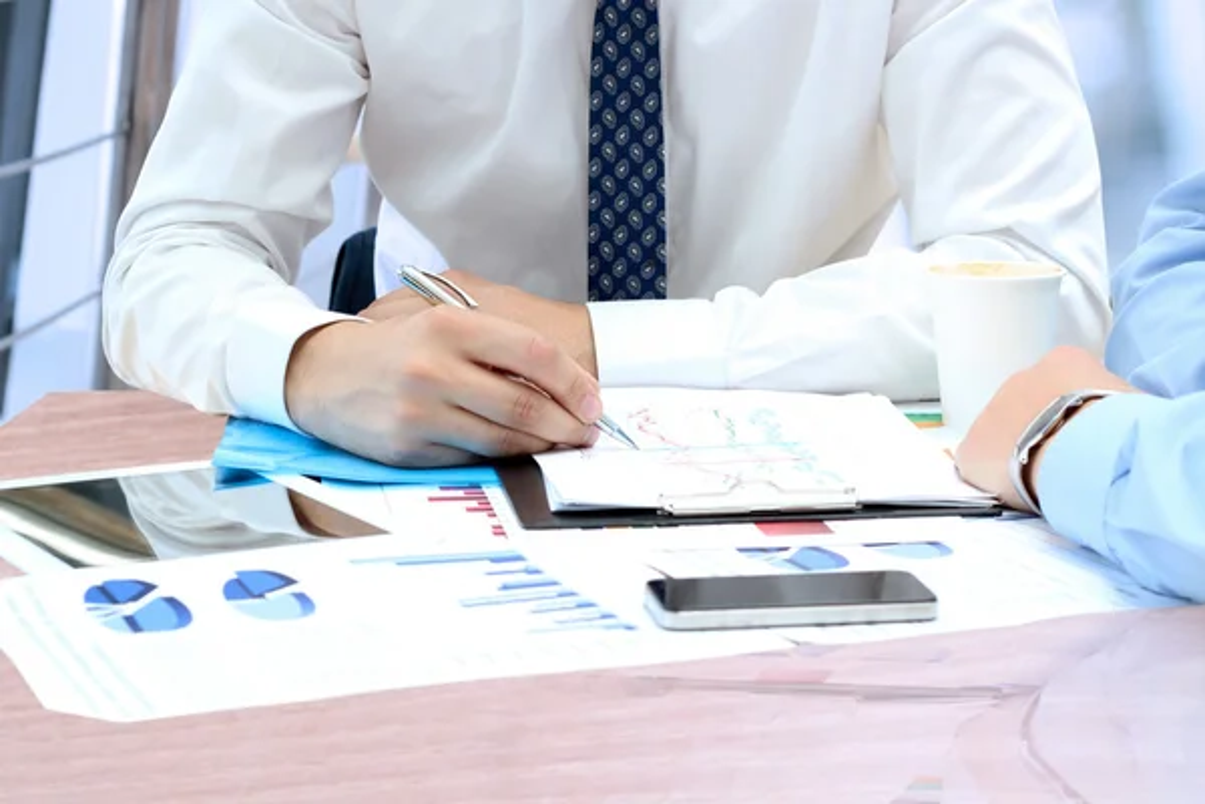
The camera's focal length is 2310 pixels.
In the real world, how long is the white paper coffee cup? [millimeters]
88
In the real world, how long is the black smartphone? [millimeters]
111
In the real world, how long is the silver pen? [millimeters]
151
Compute the depth of the black smartphone in camera coordinates. [millimeters]
878
between the black notebook cover and the silver pen which is further from camera
silver pen
